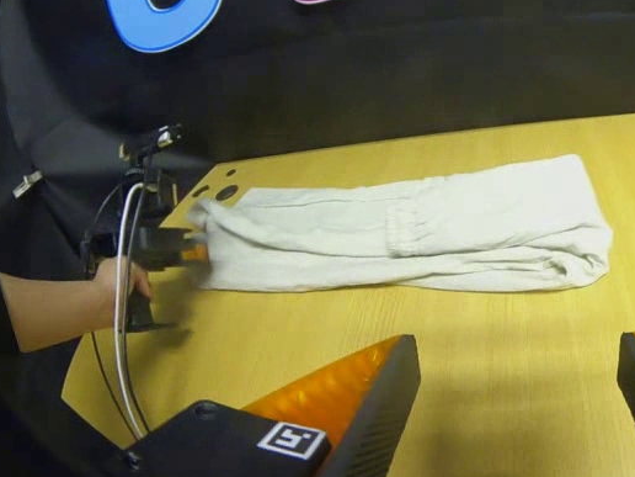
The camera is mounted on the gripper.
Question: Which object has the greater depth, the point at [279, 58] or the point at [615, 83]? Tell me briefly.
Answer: Farther: the point at [279, 58]

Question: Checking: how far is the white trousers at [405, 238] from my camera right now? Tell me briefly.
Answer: 46.4 centimeters, roughly.

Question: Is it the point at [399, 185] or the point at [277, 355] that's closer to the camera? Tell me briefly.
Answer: It's the point at [277, 355].

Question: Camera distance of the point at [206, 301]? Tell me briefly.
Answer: Roughly 58.6 centimeters.

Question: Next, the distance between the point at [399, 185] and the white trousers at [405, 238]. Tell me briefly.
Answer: Close to 15.6 centimeters.

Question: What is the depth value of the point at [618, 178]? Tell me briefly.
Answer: Approximately 40.6 centimeters.

